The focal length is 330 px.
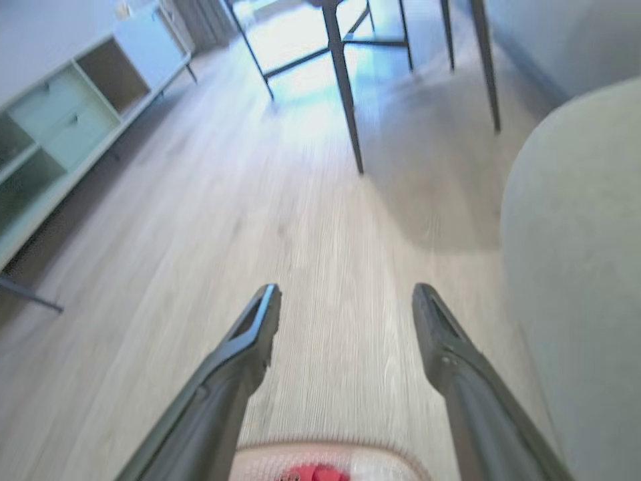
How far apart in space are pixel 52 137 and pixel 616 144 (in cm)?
184.1

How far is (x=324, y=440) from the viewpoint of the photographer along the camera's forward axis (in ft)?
1.708

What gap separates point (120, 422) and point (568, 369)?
0.828 metres

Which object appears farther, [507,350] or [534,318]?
[507,350]

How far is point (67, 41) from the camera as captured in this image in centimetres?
193.3

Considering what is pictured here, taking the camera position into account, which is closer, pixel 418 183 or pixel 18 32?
pixel 418 183

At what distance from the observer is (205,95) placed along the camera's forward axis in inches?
86.09

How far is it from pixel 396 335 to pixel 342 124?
0.857 m

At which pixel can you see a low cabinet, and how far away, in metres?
(51, 113), 1.432 metres

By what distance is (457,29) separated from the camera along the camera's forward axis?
1.351m

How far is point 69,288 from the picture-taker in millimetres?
1205

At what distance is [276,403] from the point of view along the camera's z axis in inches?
23.59

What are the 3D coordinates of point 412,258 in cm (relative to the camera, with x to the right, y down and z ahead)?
(19.5, 3.8, 68.8)

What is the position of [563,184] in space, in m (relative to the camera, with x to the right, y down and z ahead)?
(0.217, -0.050, 0.277)

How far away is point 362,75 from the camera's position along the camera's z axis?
1420 mm

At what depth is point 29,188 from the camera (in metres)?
1.506

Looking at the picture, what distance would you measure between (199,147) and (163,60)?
3.189 feet
